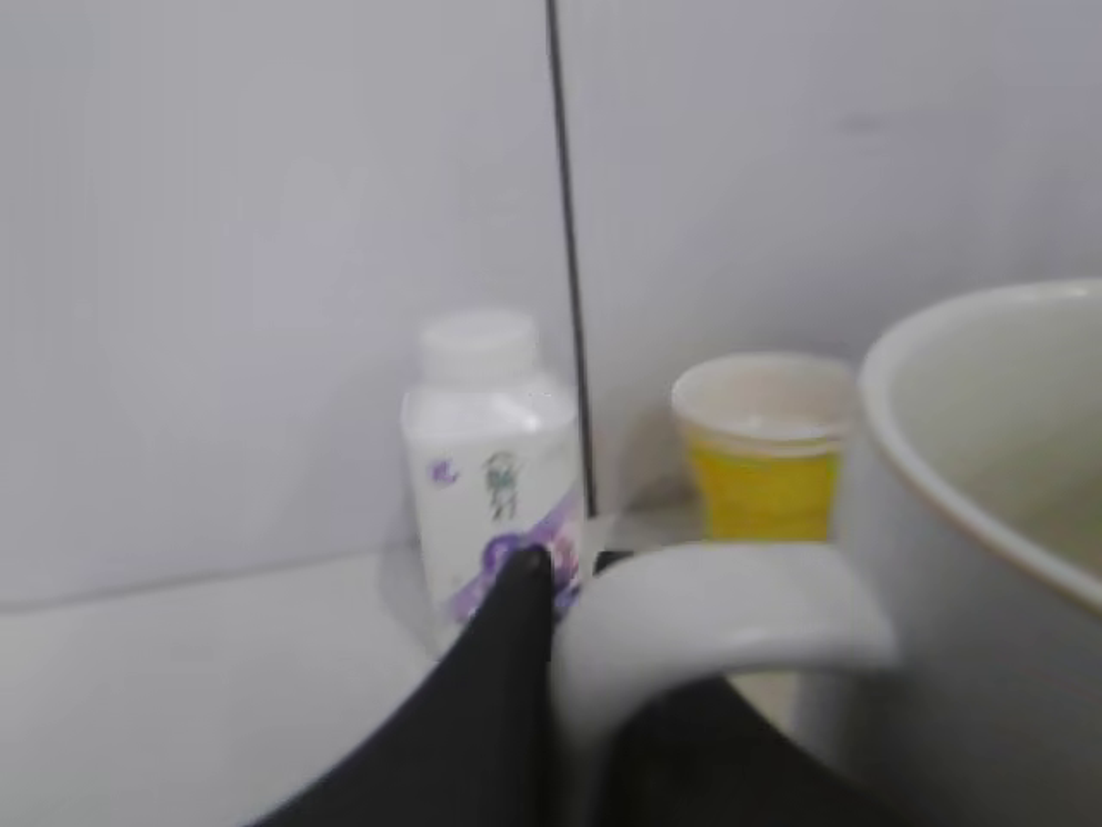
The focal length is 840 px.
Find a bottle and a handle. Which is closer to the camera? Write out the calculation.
Bottle: at (488, 421), depth: about 26.8 cm
Handle: at (606, 664), depth: about 8.0 cm
Comparison: 8.0 < 26.8
Closer to the camera: handle
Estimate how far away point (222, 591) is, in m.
0.357
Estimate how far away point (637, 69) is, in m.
0.334
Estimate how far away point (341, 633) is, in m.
0.325
